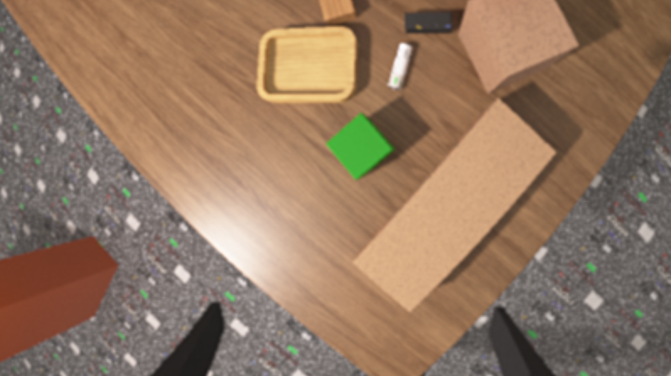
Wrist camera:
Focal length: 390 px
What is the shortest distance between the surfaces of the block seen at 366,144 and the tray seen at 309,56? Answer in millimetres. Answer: Approx. 28 mm.
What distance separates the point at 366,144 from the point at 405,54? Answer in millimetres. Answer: Approx. 112 mm.
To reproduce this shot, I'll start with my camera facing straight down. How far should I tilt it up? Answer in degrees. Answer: Approx. 13°.
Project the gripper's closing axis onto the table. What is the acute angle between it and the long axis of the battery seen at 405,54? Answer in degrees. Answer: Approx. 74°.
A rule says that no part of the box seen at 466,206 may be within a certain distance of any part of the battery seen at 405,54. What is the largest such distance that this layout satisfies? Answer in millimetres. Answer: Approx. 84 mm.
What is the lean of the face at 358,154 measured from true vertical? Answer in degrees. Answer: Approx. 90°.
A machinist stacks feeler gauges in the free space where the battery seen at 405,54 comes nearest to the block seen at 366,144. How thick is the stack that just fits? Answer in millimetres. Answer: Approx. 41 mm.
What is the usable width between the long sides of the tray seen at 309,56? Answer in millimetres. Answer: Approx. 70 mm.
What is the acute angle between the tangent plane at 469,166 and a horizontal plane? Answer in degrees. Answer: Approx. 0°.
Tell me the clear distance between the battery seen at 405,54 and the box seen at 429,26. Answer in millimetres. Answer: Approx. 16 mm.
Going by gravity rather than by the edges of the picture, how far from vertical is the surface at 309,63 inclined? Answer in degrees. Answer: Approx. 90°.
